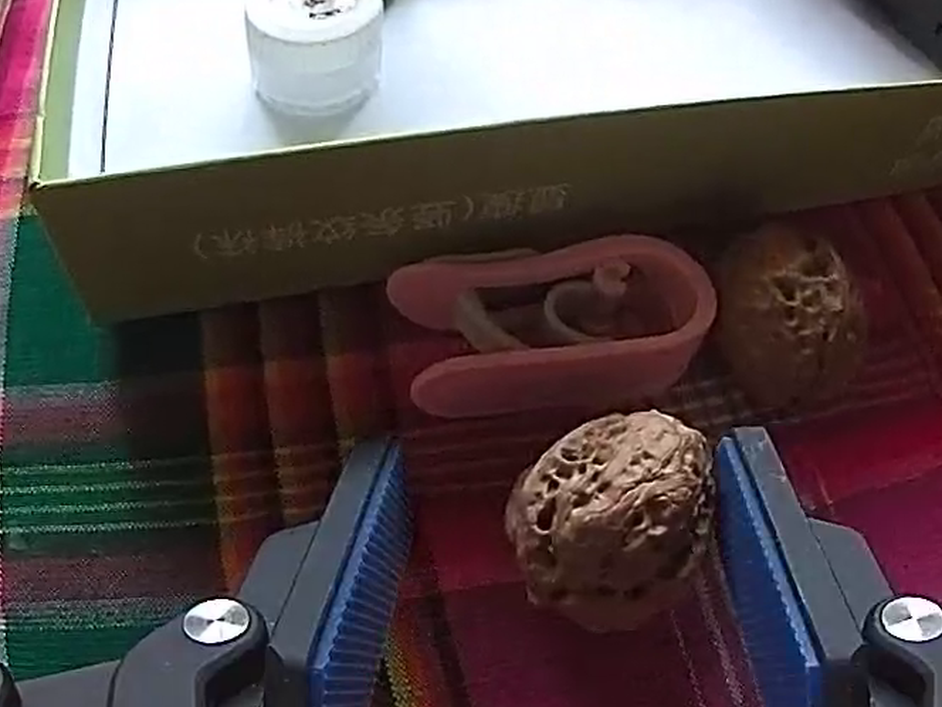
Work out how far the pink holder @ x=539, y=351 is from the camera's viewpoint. roughly 0.125 meters
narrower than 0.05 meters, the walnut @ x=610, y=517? yes
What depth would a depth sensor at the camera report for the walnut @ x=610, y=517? roughly 0.100 meters
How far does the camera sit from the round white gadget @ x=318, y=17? roughly 0.155 meters
